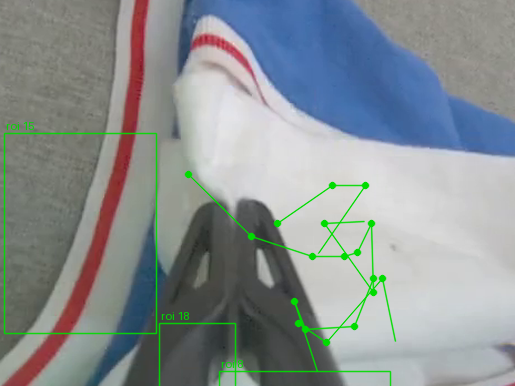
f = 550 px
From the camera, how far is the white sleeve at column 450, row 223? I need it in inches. It's 5.9 in away.
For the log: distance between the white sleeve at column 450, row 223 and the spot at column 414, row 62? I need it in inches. About 2.5 in apart.
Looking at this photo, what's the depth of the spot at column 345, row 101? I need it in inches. Roughly 6.9 in from the viewpoint.
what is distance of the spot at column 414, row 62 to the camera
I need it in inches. Maybe 7.3 in.
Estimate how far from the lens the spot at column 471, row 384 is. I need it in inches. The spot at column 471, row 384 sits about 6.8 in away.
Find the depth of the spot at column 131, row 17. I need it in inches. Close to 6.1 in.
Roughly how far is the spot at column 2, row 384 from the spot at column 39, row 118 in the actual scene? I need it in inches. Straight line: 2.7 in.
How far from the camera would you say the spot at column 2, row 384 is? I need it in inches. About 4.6 in.
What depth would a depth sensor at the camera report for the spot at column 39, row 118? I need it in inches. Approximately 5.5 in.
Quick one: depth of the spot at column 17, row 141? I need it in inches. Around 5.4 in.
